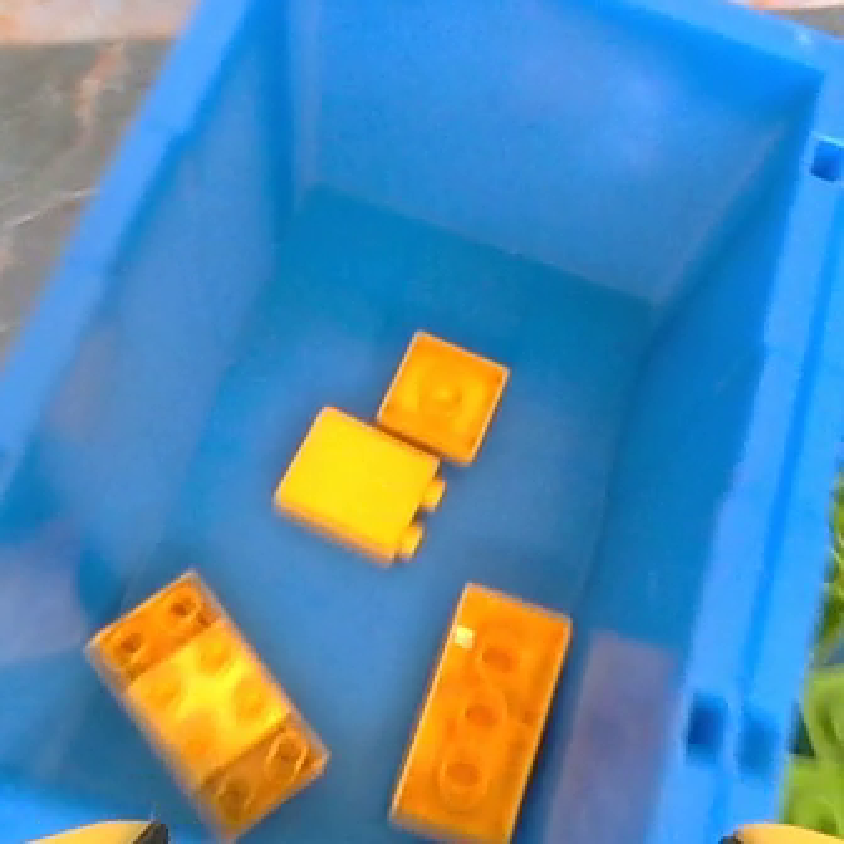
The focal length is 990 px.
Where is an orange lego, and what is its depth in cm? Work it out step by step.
Pixel: (473, 752)
Endpoints: (445, 839), (522, 600)
Span in pixels = sqrt((522 - 445)^2 + (839 - 600)^2) = 251 px
True span ≈ 6.7 cm
Distance = focal length * true span / span in pixels = 990 * 6.7 / 251 = 26.4 cm
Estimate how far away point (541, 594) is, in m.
0.30
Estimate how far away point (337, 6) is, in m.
0.26
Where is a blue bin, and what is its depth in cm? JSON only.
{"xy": [747, 252], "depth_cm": 24.6}
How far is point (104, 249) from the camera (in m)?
0.20
